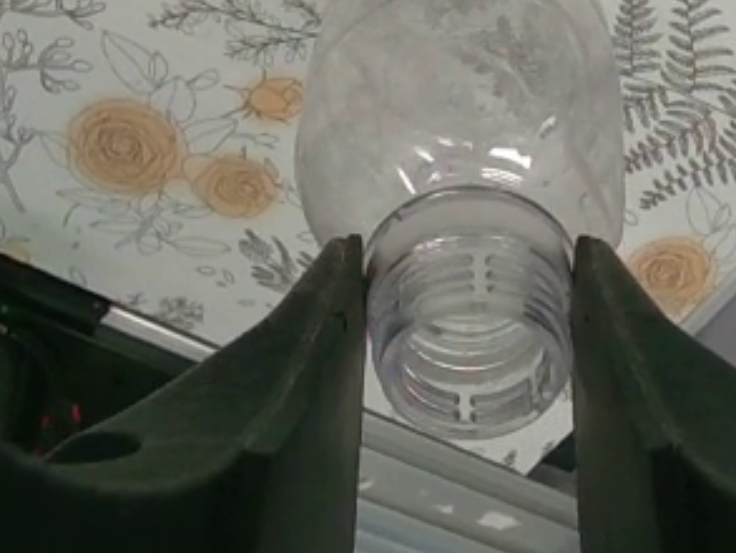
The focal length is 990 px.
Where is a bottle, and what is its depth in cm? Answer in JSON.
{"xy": [463, 114], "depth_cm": 16.0}
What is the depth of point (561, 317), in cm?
14.3
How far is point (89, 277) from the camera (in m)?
0.370
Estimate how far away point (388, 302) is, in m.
0.142
